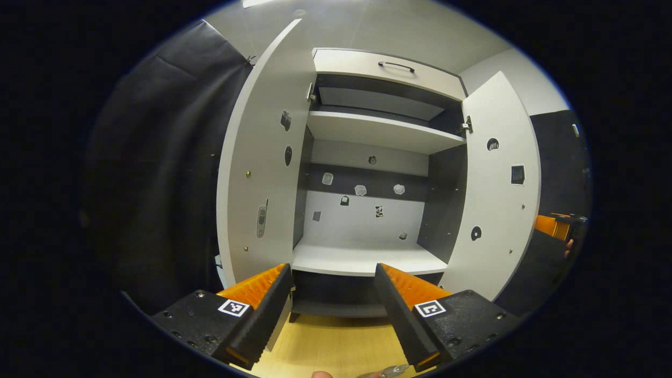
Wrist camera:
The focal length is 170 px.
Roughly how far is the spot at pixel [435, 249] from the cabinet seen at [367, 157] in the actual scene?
~491 mm
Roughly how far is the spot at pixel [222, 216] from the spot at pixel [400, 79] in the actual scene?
~555 mm
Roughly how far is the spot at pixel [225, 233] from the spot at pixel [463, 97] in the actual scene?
~708 mm
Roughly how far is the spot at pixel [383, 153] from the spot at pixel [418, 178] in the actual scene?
~191 mm
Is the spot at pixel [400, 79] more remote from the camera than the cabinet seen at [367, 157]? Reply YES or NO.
NO
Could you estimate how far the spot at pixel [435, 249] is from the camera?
~516 mm
